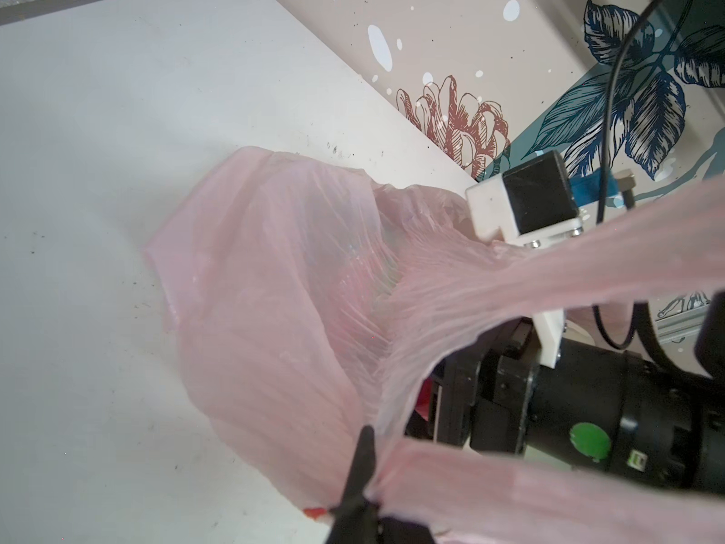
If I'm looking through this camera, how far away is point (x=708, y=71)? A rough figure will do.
431 mm
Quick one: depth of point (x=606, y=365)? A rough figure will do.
137 mm
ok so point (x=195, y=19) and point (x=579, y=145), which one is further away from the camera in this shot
point (x=579, y=145)
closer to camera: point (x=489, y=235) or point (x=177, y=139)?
point (x=489, y=235)
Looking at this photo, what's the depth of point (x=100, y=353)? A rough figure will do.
173 mm
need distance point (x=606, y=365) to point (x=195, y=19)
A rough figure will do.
472 mm
